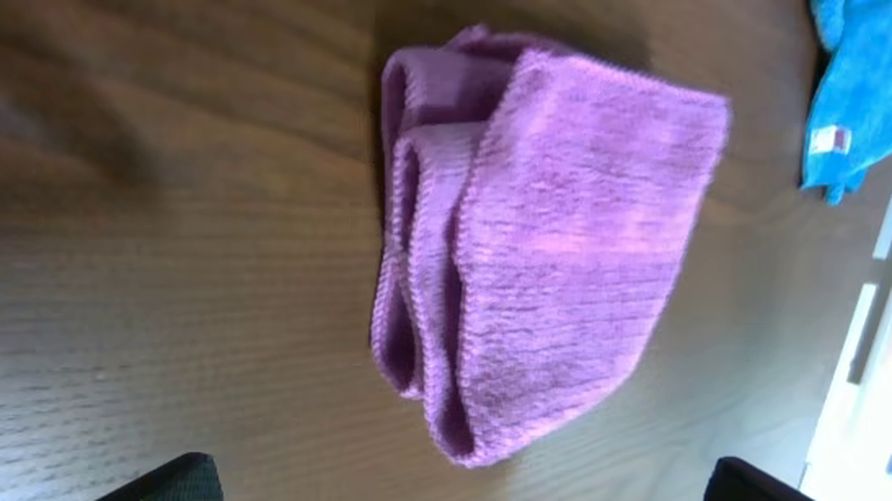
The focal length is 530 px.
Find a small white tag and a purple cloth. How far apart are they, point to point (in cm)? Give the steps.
Small white tag: pixel (832, 137), depth ≈ 43.3 cm
Purple cloth: pixel (553, 152), depth ≈ 16.3 cm
Gap in the image plane ≈ 29.3 cm
Depth gap = 43.3 - 16.3 = 27.0 cm
Distance = √(gap in the image plane² + depth gap²) = √(29.3² + 27.0²) = 39.8 cm
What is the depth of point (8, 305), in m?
0.12
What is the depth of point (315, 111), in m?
0.15
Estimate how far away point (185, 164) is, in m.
0.13
